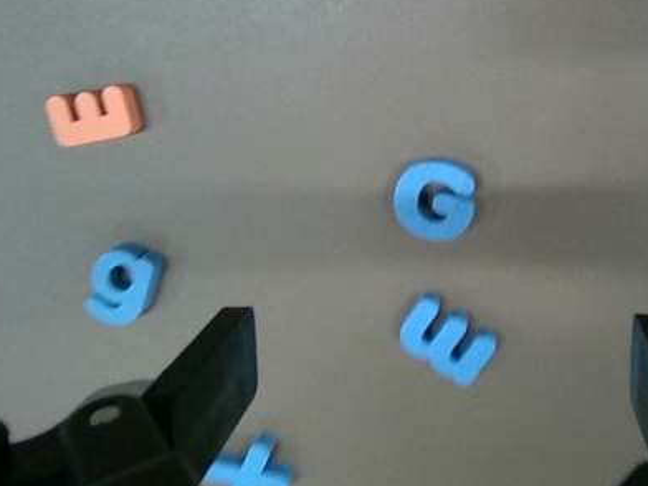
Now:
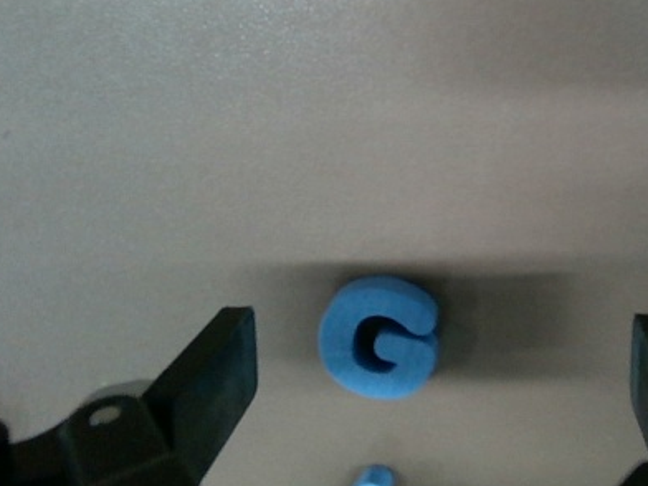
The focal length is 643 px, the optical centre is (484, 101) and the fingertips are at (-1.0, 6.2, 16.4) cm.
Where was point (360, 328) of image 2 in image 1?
[423, 190]
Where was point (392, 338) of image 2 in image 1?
[445, 199]
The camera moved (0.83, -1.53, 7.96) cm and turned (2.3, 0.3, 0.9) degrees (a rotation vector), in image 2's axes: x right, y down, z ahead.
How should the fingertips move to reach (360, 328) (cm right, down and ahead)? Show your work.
Same point in image 1: (423, 190)
Lens distortion: small
Without the rotation = (423, 190) rotated by (-2.3, -0.3, -0.9) degrees = (421, 218)
Parallax in y = 218 - 328 = -110 px
Pixels from centre = 218 - 101 = 117 px
Depth = (focal length * move down - pixels from centre * move ahead) / parallax = (643 * (-1.53) - 117 * 7.96) / (-110) = (-983.79 - 931.32) / (-110) = -1915.11 / (-110) = 17.4 cm
Right of the camera = (x - centre x) * depth / focal length = (360 - 484) * 17.4 / 643 = -3.4 cm
Down from the camera = (y - centre y) * depth / focal length = (328 - 101) * 17.4 / 643 = 6.1 cm
Offset = (right, down, depth) - fingertips = (-3.4, 6.1, 17.4) - (-1.0, 6.2, 16.4) = (-2.4, -0.1, 1.0) cm
Between the fingers? maybe
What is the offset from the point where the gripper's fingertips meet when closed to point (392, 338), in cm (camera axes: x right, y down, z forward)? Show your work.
Same point in image 1: (445, 199)
Lens distortion: small
Without the rotation = (445, 199) rotated by (-2.3, -0.3, -0.9) degrees = (443, 226)
Parallax in y = 226 - 338 = -112 px
Pixels from centre = 226 - 101 = 125 px
Depth = (focal length * move down - pixels from centre * move ahead) / parallax = (643 * (-1.53) - 125 * 7.96) / (-112) = (-983.79 - 995) / (-112) = -1978.79 / (-112) = 17.7 cm
Right of the camera = (x - centre x) * depth / focal length = (392 - 484) * 17.7 / 643 = -2.5 cm
Down from the camera = (y - centre y) * depth / focal length = (338 - 101) * 17.7 / 643 = 6.5 cm
Offset = (right, down, depth) - fingertips = (-2.5, 6.5, 17.7) - (-1.0, 6.2, 16.4) = (-1.5, 0.3, 1.3) cm
Between the fingers? maybe
